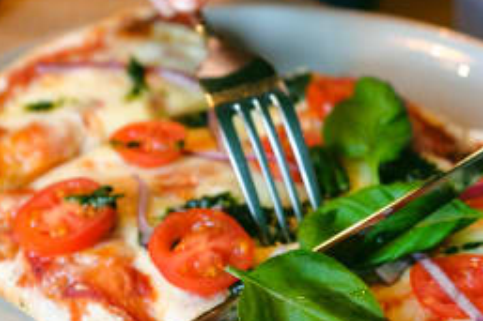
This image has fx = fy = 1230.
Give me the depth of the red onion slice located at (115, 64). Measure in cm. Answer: around 46.6 cm
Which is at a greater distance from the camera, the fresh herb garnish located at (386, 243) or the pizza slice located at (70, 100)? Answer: the pizza slice
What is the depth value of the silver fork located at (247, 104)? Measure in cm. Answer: around 41.6 cm
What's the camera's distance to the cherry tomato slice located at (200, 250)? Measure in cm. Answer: around 37.5 cm
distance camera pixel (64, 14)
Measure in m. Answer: around 0.539 m
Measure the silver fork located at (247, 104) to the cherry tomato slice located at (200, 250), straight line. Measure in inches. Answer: around 2.5 in
